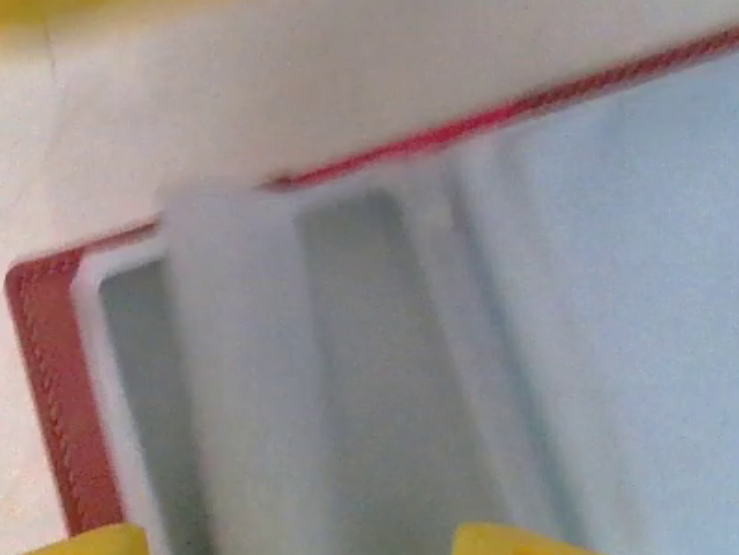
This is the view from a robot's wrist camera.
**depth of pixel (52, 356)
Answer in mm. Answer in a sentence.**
It's roughly 135 mm from the lens.

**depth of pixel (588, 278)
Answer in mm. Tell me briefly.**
Somewhere near 137 mm.

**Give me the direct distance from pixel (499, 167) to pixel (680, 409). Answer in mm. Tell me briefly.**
About 54 mm, straight-line.

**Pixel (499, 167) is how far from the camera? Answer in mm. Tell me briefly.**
Estimated at 139 mm.

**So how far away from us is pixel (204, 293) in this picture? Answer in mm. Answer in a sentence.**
I'd say 130 mm.

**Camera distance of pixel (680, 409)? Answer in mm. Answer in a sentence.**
Pixel (680, 409) sits about 134 mm away.

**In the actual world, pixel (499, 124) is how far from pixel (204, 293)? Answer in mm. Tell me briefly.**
Close to 63 mm.

